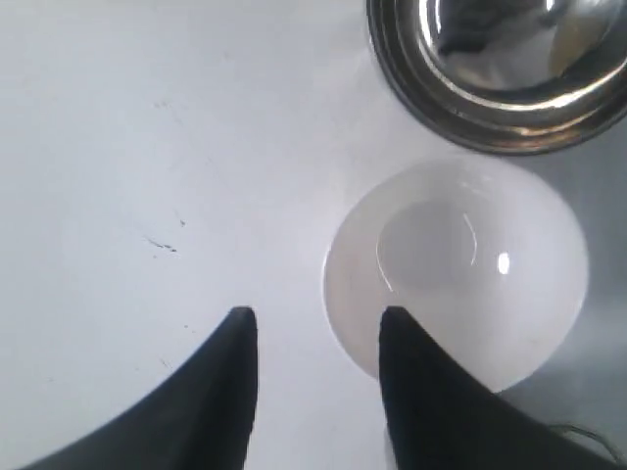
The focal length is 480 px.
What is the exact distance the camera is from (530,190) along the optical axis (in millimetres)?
264

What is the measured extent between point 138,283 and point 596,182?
0.257 m

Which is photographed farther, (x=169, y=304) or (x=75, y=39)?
(x=169, y=304)

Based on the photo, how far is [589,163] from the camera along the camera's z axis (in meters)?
0.263

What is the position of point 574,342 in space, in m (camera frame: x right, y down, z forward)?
(0.152, 0.075, 0.282)

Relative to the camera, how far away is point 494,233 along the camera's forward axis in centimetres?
26.8

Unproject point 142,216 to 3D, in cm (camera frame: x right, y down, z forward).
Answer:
(-9.1, 0.2, 26.1)

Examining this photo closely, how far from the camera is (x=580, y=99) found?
24.7cm

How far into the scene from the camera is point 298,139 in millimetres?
255

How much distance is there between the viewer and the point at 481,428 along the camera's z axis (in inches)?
2.70

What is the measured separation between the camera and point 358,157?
0.257 m

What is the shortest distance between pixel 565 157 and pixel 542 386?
134 millimetres

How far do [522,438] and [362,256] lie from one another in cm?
20.3

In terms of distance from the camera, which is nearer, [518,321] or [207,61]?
[207,61]

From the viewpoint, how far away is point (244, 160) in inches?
10.09

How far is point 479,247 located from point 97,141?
21.3cm

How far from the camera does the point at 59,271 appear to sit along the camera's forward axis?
0.873 ft

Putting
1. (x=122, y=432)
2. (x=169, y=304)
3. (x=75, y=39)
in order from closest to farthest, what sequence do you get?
(x=122, y=432) < (x=75, y=39) < (x=169, y=304)

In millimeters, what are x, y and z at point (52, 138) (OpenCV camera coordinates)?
(-134, -39, 252)

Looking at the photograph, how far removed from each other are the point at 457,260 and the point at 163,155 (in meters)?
0.170

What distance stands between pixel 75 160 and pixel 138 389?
13.4 centimetres

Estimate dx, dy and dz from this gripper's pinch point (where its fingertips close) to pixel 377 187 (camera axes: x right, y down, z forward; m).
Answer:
(0.034, -0.046, 0.141)

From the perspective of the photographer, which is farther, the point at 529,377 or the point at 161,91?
the point at 529,377

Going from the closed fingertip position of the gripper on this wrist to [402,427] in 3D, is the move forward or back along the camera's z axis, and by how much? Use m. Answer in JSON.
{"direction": "back", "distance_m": 0.024}

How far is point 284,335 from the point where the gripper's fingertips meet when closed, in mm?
162

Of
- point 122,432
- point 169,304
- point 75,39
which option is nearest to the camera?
point 122,432

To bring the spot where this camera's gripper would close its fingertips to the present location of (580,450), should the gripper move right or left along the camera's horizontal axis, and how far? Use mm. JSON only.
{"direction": "right", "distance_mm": 33}
